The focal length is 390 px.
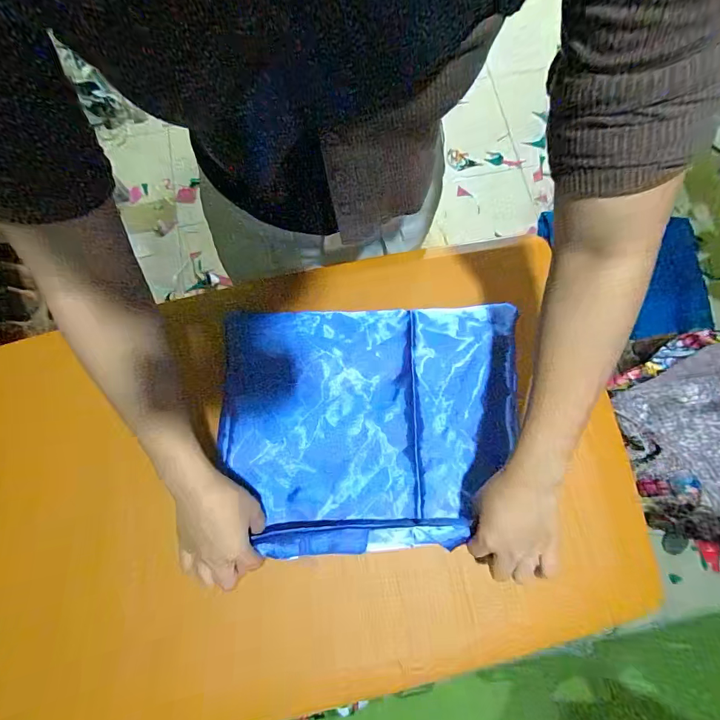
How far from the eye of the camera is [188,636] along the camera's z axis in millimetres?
739

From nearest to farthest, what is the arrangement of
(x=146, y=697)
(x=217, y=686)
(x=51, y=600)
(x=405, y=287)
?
(x=405, y=287), (x=51, y=600), (x=146, y=697), (x=217, y=686)

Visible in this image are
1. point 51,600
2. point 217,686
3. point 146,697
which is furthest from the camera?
point 217,686

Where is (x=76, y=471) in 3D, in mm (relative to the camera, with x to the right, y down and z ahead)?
(-482, 189, 666)

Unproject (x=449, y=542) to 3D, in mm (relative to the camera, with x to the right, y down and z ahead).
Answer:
(91, 186, 400)

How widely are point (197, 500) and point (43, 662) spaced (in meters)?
0.453

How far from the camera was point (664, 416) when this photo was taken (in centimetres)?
60.4

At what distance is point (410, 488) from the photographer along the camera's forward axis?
0.446 metres

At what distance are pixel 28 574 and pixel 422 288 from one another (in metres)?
0.679

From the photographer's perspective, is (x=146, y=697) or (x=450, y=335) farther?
(x=146, y=697)

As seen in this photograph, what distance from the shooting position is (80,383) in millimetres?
727

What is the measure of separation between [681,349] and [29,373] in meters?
1.072

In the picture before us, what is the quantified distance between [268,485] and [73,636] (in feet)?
1.448

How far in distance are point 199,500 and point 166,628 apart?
0.535 metres

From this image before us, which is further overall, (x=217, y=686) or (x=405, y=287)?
(x=217, y=686)

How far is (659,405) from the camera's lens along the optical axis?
0.601m

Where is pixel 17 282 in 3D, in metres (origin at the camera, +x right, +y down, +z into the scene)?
(-0.704, -0.159, 0.805)

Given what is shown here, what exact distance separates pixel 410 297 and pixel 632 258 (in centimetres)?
28.0

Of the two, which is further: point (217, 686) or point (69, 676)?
point (217, 686)

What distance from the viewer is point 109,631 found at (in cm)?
63.1

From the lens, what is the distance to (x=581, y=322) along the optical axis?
298mm

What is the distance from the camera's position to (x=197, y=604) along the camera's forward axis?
2.560ft

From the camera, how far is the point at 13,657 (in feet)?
1.690
